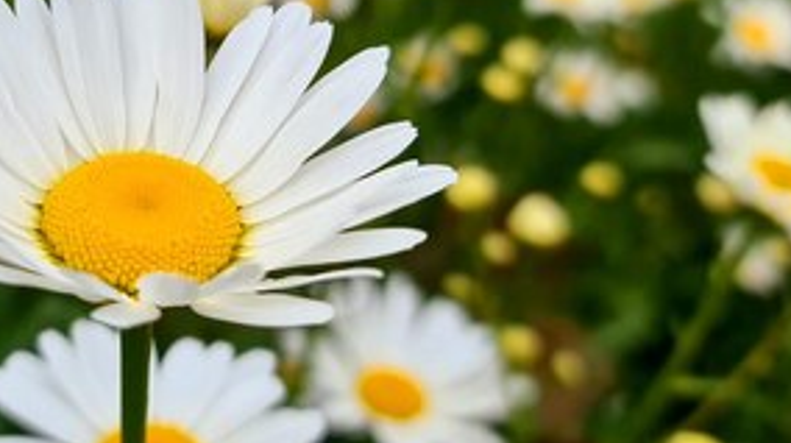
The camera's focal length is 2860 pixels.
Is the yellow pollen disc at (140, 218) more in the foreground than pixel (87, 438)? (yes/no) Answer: Yes.
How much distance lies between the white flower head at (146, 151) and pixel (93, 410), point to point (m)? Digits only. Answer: 0.051
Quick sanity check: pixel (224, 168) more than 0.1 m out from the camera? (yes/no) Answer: Yes.
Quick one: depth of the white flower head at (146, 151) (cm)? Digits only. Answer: 27.4
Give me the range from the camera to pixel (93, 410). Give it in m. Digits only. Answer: 0.315
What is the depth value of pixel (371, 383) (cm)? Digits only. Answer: 39.5
